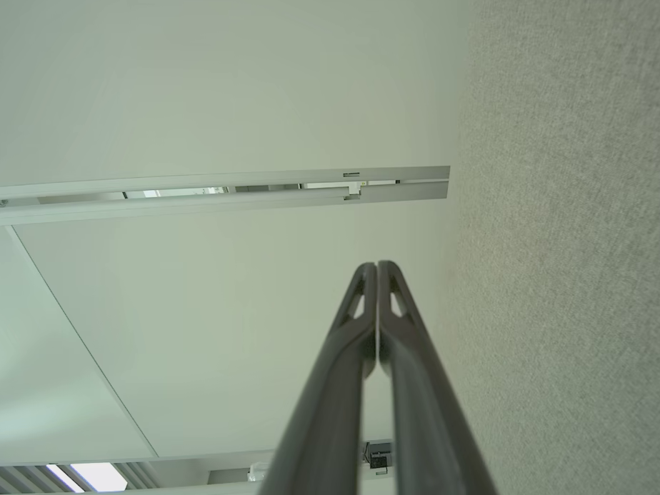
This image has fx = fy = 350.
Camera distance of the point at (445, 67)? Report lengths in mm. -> 634 mm.
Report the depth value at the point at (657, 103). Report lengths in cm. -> Roughly 12.4 cm from the viewpoint.
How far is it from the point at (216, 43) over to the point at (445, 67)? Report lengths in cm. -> Best guess: 41.5 cm.
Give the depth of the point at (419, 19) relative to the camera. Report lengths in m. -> It's 0.596 m away.
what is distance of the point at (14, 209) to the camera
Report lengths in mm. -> 826 mm or so.
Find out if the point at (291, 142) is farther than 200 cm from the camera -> no
